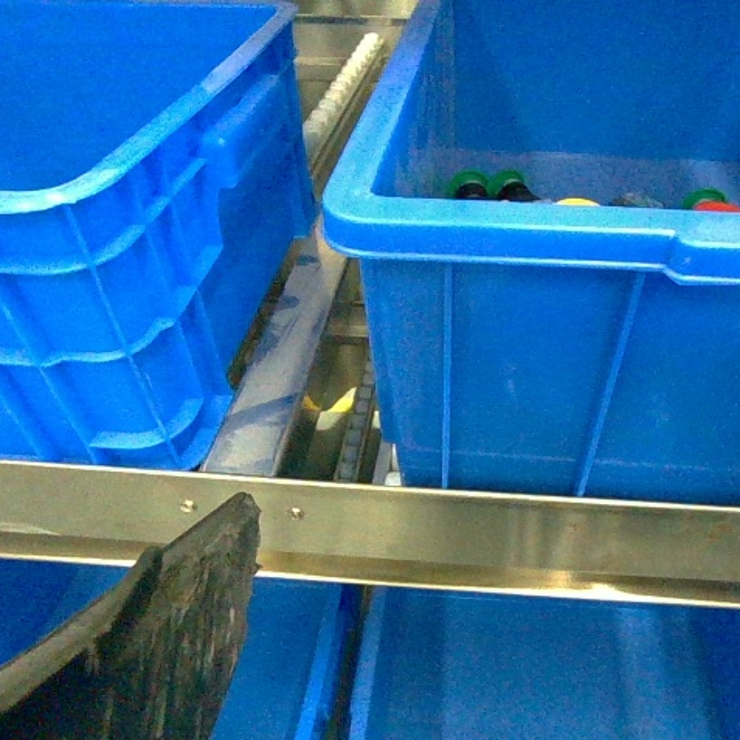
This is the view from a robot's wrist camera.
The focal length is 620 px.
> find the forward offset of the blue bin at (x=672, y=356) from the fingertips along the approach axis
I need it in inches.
5.1 in
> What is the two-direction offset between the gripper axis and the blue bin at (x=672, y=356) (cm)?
7.6 cm right; 4.0 cm down
